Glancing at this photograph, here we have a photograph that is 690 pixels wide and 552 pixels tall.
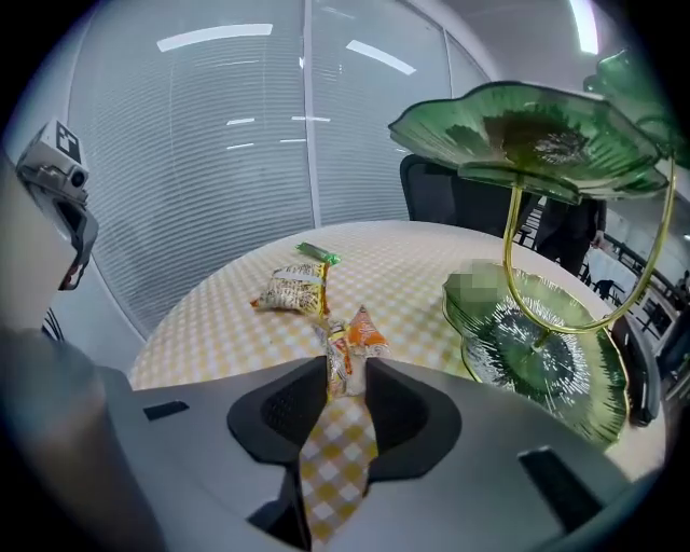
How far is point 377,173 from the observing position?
30.40 inches

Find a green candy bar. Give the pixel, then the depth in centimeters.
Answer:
(317, 254), 33.1 centimeters

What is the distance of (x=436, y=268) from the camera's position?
0.920 feet

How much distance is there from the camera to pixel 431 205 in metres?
0.591

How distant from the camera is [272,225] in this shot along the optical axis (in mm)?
661

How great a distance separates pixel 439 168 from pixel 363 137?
16.57 inches

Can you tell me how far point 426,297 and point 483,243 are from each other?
0.382 m

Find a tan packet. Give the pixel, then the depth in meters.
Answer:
(288, 291), 0.192 meters

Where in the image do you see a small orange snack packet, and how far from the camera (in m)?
(364, 330), 0.130 m

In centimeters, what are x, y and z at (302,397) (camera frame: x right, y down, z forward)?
(-2.4, 6.5, 7.5)

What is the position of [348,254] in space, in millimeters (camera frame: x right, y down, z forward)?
(6, -48, 346)

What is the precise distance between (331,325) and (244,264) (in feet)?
1.011

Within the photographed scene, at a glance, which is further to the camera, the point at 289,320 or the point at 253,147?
the point at 253,147

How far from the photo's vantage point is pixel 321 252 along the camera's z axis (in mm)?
325

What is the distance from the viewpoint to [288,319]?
191 mm

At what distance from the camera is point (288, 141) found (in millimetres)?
523

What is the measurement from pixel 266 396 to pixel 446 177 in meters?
0.703

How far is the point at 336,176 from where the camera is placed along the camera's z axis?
2.253 feet

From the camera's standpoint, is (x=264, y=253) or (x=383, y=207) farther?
(x=383, y=207)

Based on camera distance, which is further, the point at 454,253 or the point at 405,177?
the point at 405,177

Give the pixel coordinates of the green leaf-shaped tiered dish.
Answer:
(561, 377)
